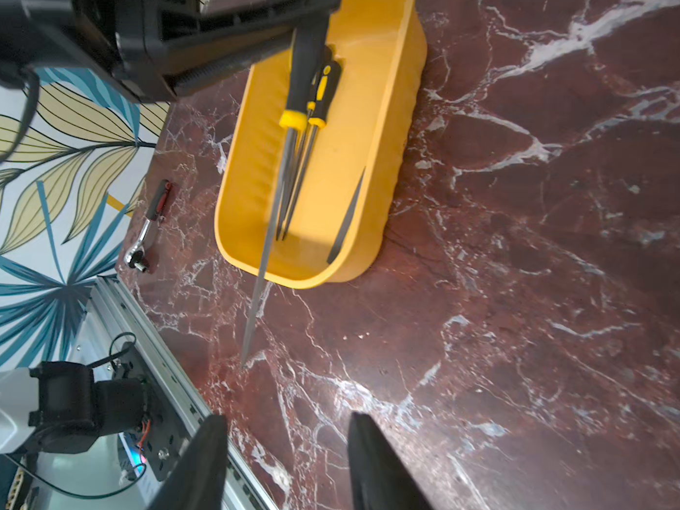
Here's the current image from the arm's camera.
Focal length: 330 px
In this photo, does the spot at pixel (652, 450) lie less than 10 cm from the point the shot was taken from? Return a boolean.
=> False
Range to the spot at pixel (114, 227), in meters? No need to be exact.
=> 0.60 m, roughly.
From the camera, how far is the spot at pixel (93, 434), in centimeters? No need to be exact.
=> Approximately 34 cm.
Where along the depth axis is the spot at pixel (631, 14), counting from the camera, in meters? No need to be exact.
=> About 0.23 m from the camera.
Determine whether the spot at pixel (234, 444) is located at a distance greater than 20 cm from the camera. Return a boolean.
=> True
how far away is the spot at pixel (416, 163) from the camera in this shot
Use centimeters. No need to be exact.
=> It's 28 cm away.
